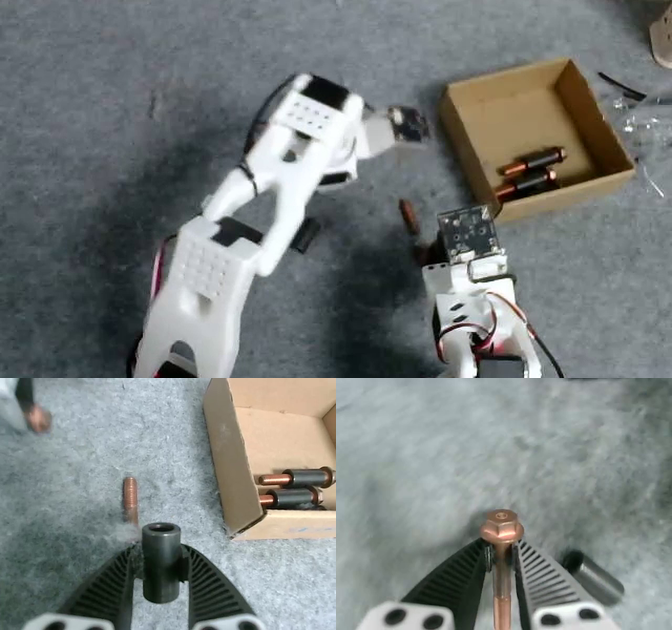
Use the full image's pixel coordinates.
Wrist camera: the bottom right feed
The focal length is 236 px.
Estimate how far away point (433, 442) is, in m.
0.113
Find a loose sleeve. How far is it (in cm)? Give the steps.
Location: (593, 574)
Edges: (563, 554), (620, 600)
Apparent size = √((620 - 563)² + (600 - 554)²) = 73 px
Physical size ≈ 4.0 cm
Distance from the camera = focal length · physical size / apparent size = 236 · 4.0 / 73 = 12.9 cm
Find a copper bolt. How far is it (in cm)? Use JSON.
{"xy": [501, 525], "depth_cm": 11.0}
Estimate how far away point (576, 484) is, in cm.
11.7
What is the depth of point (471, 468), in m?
0.118
